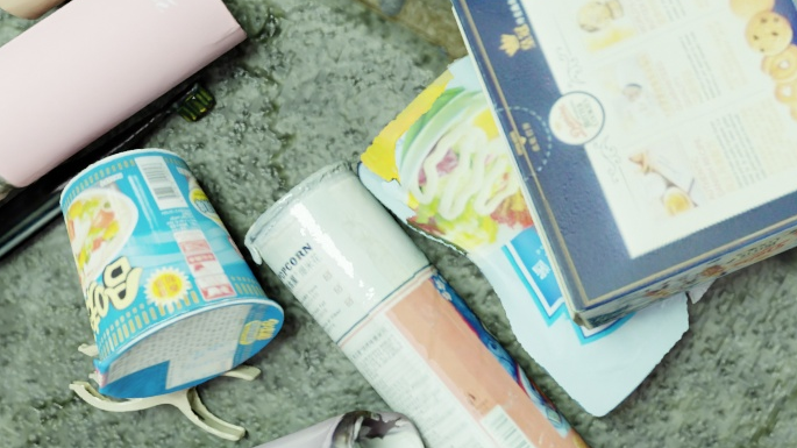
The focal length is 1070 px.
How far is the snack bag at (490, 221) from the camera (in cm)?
57.2
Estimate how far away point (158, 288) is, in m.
0.523
